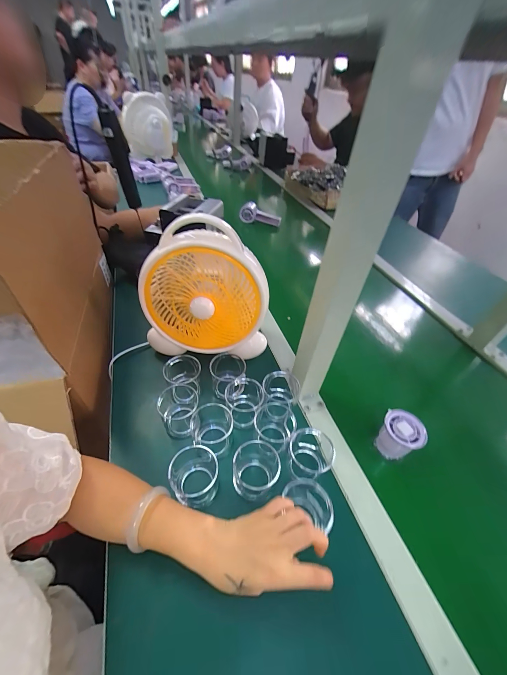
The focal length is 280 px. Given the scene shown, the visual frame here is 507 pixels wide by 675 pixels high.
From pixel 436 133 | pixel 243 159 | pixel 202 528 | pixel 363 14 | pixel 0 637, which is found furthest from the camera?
pixel 243 159

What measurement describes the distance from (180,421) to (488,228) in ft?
7.56

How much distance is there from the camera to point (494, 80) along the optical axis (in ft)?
3.54

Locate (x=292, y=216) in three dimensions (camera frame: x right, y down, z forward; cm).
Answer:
(21.5, -66.4, 151.8)

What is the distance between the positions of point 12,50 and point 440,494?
151.3cm

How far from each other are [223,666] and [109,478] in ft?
0.77

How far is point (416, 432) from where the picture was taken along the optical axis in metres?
0.40

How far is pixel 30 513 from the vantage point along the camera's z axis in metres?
0.25

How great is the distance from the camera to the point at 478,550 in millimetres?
689

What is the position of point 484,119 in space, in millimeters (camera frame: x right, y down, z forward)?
(965, -913, 1156)

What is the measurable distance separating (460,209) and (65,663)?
2.44 m

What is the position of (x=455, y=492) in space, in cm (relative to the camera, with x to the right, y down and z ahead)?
(55.5, 42.6, 76.1)

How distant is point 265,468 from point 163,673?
0.725ft

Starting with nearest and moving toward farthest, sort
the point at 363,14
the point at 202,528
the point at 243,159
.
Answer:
the point at 202,528, the point at 363,14, the point at 243,159

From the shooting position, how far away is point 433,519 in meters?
0.79

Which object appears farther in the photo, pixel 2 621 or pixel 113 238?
pixel 113 238

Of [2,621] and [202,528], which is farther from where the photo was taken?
[202,528]

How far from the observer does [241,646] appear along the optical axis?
311 millimetres

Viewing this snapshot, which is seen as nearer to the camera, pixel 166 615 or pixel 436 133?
pixel 166 615

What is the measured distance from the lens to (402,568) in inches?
13.00

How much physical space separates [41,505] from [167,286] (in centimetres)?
38.0

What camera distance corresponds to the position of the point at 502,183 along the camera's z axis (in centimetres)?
157.0

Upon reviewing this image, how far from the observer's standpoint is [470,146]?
1225 mm
